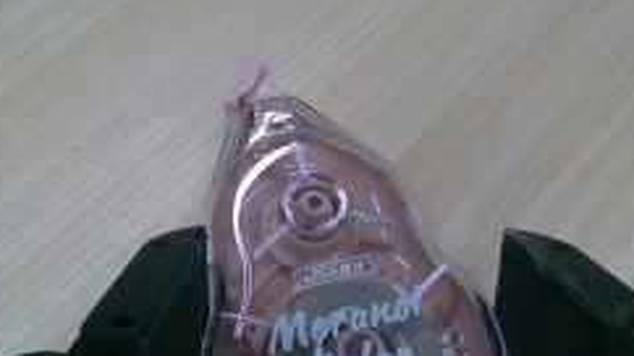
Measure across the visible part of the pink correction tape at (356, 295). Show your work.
Real size ≈ 4.2 cm
Edges: (213, 291), (480, 300)
Apparent size = √((480 - 213)² + (300 - 291)²) = 267 px
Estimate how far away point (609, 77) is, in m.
0.143
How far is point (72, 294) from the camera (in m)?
0.111
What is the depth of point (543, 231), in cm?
12.2
